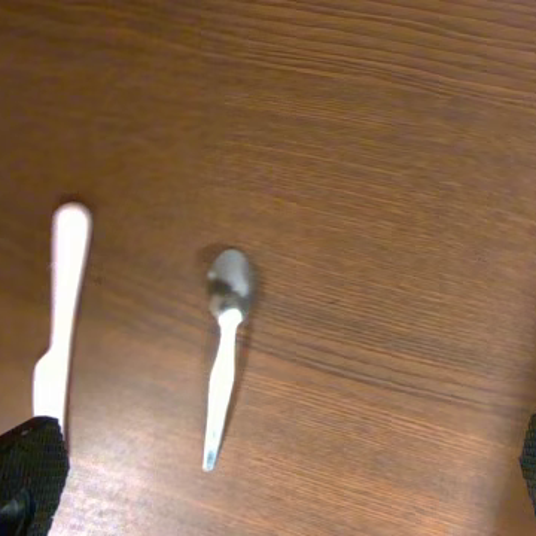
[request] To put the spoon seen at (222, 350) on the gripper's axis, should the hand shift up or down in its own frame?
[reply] down
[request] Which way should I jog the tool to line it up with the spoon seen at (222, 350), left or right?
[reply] left
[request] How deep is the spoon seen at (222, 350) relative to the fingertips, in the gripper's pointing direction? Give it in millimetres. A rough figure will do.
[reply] 169
